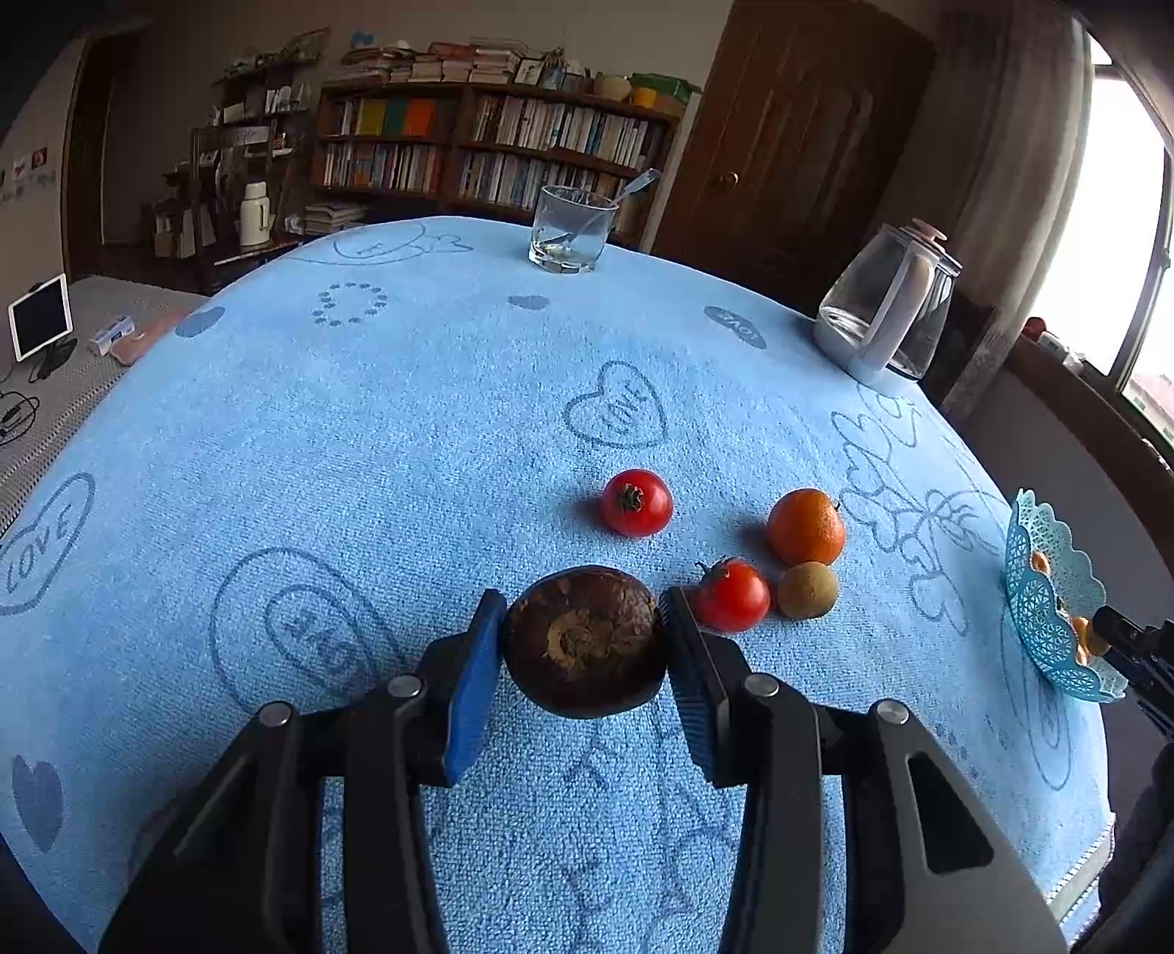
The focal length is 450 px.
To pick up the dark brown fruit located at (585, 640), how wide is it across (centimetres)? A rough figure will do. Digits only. 4
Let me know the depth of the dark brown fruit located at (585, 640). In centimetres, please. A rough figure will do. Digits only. 10
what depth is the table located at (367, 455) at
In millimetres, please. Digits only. 172
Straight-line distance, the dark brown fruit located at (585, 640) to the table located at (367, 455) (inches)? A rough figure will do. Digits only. 5
